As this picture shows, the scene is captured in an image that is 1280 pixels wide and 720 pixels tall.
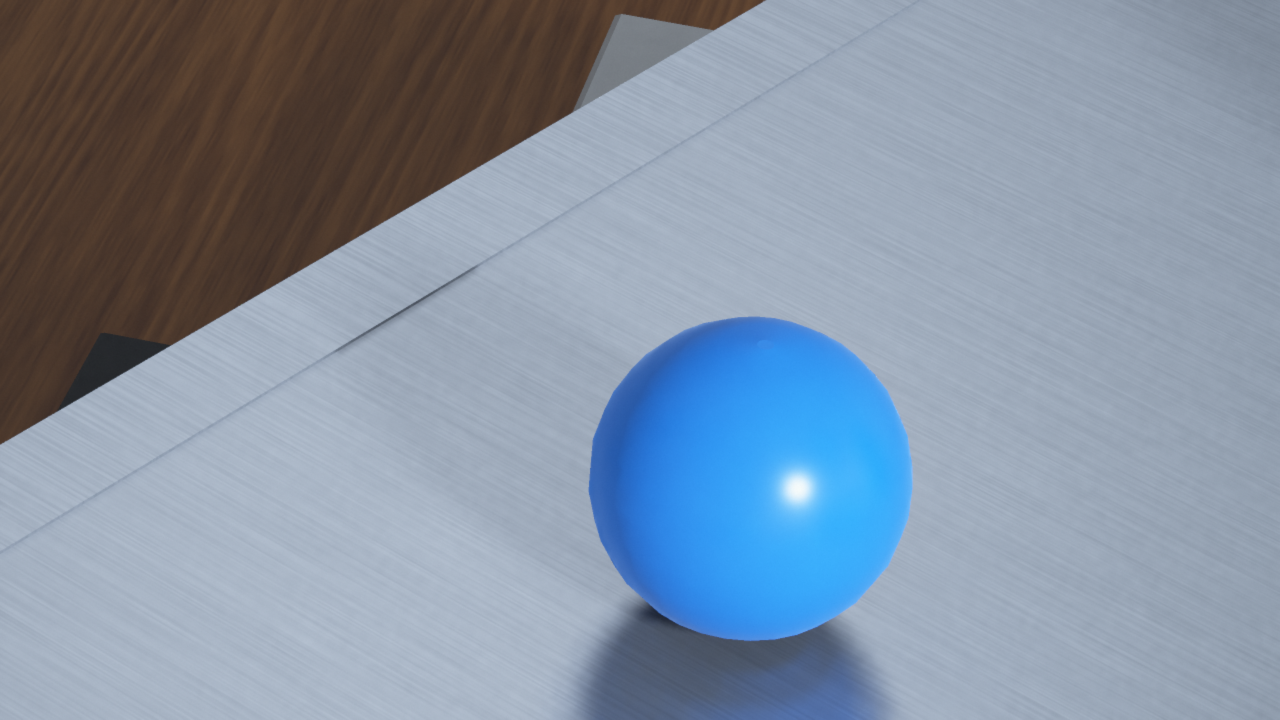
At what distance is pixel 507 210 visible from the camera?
0.742m

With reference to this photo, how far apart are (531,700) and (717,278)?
10.6cm

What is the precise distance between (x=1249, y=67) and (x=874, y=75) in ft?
0.203

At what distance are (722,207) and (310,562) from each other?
111 mm

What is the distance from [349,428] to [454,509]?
0.023m

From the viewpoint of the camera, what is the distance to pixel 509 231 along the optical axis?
73.7cm

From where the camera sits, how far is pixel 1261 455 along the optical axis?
705mm

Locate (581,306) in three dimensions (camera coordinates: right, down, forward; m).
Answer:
(-0.009, -0.008, 0.723)

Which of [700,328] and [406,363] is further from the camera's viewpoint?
[406,363]

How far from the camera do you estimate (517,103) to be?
3073mm

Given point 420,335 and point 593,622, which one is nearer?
point 593,622

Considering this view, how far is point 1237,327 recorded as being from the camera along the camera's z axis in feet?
2.402

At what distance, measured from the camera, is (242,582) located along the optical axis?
0.662 m

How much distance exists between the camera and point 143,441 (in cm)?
68.6

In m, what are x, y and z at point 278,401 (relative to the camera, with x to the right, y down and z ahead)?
(-0.051, 0.006, 0.697)

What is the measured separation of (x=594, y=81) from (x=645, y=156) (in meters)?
1.801

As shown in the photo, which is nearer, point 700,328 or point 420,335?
point 700,328

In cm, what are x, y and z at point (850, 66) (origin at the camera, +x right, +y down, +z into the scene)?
(3.3, -4.7, 78.5)

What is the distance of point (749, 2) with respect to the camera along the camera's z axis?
125.90 inches

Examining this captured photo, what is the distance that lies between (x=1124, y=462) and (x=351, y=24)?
2458mm

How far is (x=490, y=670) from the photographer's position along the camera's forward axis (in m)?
0.651
